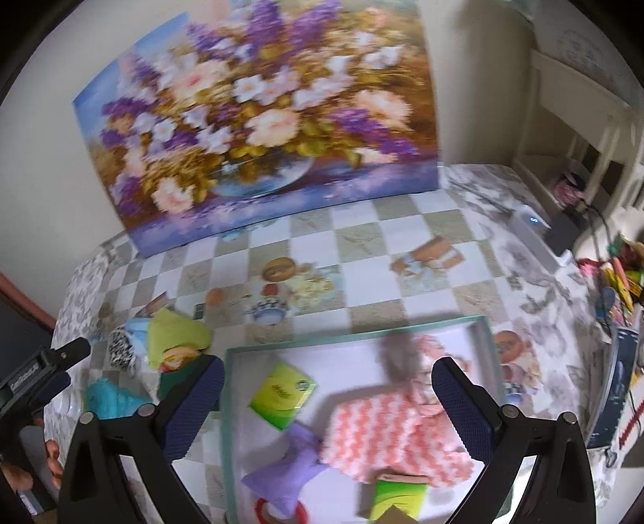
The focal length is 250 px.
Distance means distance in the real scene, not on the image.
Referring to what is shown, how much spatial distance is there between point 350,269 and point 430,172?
21.3cm

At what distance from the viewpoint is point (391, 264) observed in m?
0.314

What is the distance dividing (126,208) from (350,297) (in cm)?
44.7

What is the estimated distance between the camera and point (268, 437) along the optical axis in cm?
21.8

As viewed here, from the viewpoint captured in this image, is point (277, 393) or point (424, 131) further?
point (424, 131)

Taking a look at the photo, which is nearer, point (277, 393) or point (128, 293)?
point (277, 393)

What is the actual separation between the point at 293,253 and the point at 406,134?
247 mm

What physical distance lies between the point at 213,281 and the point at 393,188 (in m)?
0.318

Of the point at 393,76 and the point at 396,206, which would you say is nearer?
the point at 393,76

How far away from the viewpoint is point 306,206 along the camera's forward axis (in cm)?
39.6

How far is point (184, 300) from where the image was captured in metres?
0.351

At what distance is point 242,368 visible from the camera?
0.269 metres

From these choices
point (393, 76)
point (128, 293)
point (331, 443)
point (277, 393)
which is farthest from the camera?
point (128, 293)

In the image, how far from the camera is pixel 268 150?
0.338 m

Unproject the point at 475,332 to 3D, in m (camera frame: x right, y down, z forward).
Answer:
(0.176, 0.077, 0.238)

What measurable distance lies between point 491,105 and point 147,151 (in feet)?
2.061

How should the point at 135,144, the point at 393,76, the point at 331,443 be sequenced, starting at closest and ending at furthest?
1. the point at 331,443
2. the point at 393,76
3. the point at 135,144

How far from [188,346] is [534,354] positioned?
430 mm

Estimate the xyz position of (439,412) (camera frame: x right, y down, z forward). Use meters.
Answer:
(0.106, 0.133, 0.175)

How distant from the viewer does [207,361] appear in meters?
0.090

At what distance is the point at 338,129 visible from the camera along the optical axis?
0.323 m

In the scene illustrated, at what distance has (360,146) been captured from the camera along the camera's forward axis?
13.30 inches

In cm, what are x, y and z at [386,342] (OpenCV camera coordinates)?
(7.1, 8.8, 25.7)
